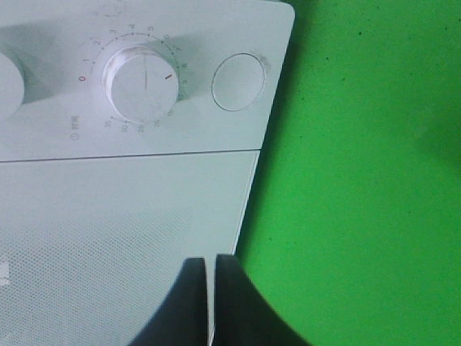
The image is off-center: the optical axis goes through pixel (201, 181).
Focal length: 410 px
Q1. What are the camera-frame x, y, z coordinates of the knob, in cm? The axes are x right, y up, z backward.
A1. (-2.9, 5.0, -20.0)

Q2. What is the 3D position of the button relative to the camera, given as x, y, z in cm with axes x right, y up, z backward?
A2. (2.2, 5.8, -23.7)

